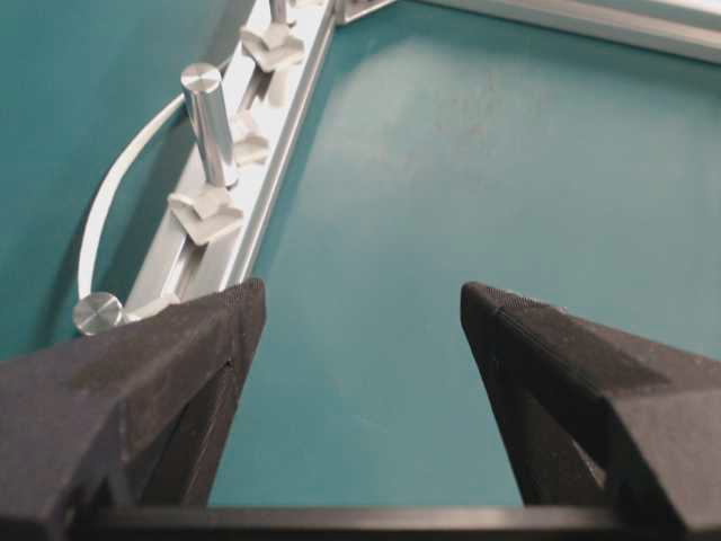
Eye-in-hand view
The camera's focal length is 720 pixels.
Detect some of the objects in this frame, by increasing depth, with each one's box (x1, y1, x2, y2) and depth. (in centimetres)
1. silver metal cylinder: [73, 292, 125, 336]; 17.8 cm
2. silver metal cylinder: [181, 63, 238, 187]; 21.3 cm
3. aluminum rail: [125, 0, 336, 311]; 24.3 cm
4. white plastic clip: [168, 187, 243, 246]; 24.8 cm
5. white plastic clip: [231, 109, 270, 167]; 26.6 cm
6. white plastic clip: [240, 23, 305, 73]; 28.6 cm
7. white cable: [78, 94, 184, 299]; 28.7 cm

